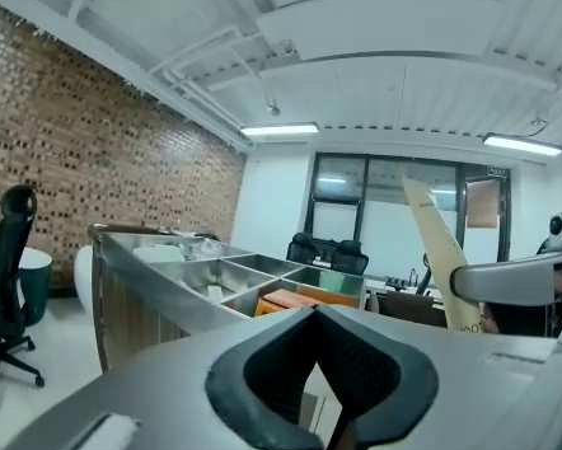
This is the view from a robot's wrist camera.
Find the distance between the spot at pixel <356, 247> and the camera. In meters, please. 2.036 meters
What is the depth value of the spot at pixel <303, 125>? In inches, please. 82.7 inches
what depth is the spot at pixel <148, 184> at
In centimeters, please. 216.8 centimeters
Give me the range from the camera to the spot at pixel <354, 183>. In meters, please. 2.996 meters
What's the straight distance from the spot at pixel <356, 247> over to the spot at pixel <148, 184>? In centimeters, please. 261.8 centimeters
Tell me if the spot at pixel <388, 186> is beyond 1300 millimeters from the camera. Yep
